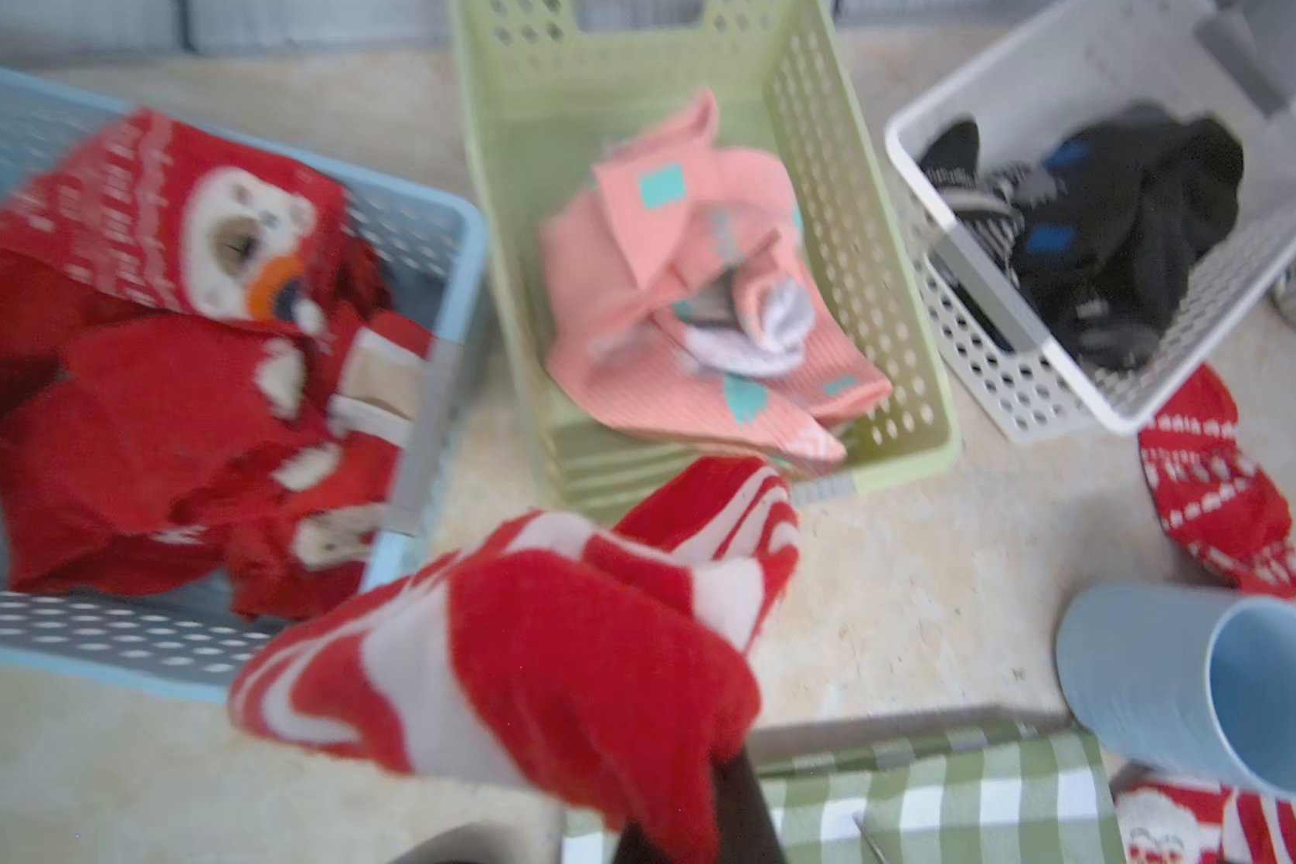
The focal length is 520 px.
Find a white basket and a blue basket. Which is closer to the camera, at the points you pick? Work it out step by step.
White basket: at (1134, 41), depth ≈ 39.2 cm
Blue basket: at (72, 637), depth ≈ 20.1 cm
Compare the depths: 20.1 < 39.2
Closer to the camera: blue basket
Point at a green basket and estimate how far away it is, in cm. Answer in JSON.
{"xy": [562, 89], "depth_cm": 33.4}
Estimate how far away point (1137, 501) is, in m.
0.366
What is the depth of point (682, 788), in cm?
6.6
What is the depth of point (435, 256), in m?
0.282
